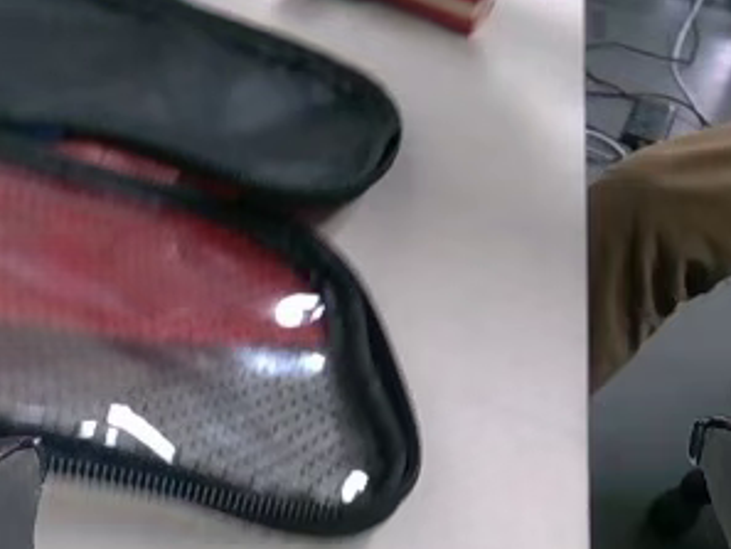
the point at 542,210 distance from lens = 321 mm
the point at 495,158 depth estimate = 341 mm
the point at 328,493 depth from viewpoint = 205 mm
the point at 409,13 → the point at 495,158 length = 105 mm
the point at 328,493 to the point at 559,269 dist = 123 mm
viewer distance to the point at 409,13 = 415 mm
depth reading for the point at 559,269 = 298 mm
